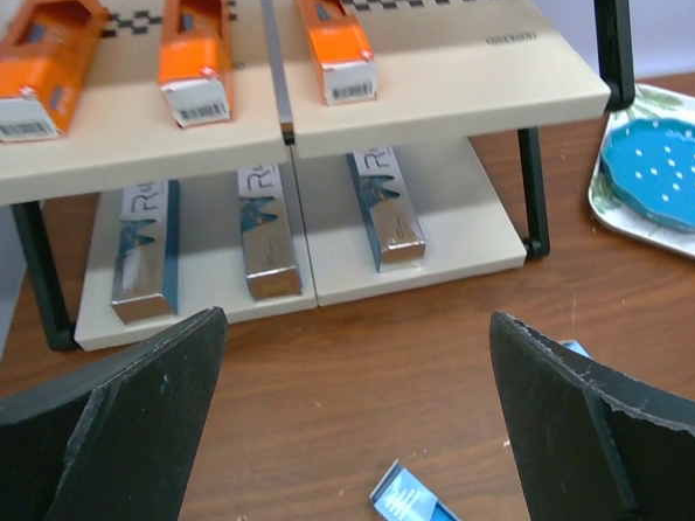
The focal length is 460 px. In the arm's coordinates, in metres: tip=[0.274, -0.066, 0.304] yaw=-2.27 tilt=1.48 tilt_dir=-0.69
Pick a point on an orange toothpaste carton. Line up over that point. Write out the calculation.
Orange toothpaste carton: at (195, 77)
Where the gripper would land: (368, 480)
Gap right in the picture ≈ -0.102 m
Gap up in the picture ≈ 0.171 m
Picture right, in the arm's axes = (cos(yaw), sin(yaw)) = (cos(-2.27), sin(-2.27)) = (-0.644, -0.765)
Picture up, in the arm's axes = (-sin(yaw), cos(yaw)) = (0.765, -0.644)
Move = gap right × picture right + gap up × picture up = -0.102 × (-0.644, -0.765) + 0.171 × (0.765, -0.644) = (0.197, -0.032) m
Target = tip + move = (0.274, -0.066) + (0.197, -0.032) = (0.471, -0.098) m
Distance to move = √(0.197² + (-0.032)²) = 0.200 m
Lined up before moving (within 0.02 m)? 0.200 ≥ 0.02, so no
